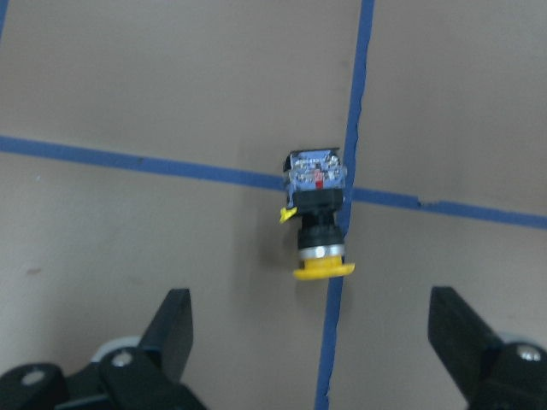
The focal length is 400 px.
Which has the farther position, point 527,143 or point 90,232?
point 527,143

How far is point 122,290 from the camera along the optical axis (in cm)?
24.8

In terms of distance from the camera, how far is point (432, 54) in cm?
29.9

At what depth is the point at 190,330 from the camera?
0.145 metres

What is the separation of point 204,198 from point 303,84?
0.346 ft

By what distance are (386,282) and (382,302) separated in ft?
0.047

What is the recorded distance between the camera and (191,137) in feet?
0.863

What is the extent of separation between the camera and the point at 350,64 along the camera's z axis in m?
0.287

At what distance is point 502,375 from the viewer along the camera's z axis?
9.3 cm

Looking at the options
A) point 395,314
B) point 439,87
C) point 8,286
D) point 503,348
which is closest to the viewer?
point 503,348

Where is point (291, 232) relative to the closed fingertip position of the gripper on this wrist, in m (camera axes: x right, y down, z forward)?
(-0.004, -0.019, 0.110)

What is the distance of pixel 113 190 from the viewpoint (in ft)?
0.826

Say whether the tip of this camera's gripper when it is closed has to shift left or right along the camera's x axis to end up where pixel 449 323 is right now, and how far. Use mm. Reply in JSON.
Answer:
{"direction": "right", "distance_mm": 42}

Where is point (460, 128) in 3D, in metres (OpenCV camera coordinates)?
(0.134, -0.056, 0.297)

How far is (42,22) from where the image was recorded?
25.3cm

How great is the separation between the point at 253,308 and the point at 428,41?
0.764 feet

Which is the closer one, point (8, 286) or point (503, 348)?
point (503, 348)

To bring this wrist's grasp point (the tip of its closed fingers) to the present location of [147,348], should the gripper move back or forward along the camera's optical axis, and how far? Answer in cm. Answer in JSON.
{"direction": "back", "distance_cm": 5.0}

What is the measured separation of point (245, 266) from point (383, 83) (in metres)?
0.163

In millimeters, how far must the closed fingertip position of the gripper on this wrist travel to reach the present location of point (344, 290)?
119

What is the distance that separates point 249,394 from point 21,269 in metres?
0.160

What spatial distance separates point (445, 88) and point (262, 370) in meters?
0.239

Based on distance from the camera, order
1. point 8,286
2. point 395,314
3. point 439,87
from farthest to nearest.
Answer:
point 439,87 → point 395,314 → point 8,286

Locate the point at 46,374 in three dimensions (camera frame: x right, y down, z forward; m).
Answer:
(-0.057, 0.041, 0.096)

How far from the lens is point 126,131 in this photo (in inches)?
10.09

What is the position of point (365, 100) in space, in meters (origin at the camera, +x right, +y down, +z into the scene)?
(0.061, -0.074, 0.287)
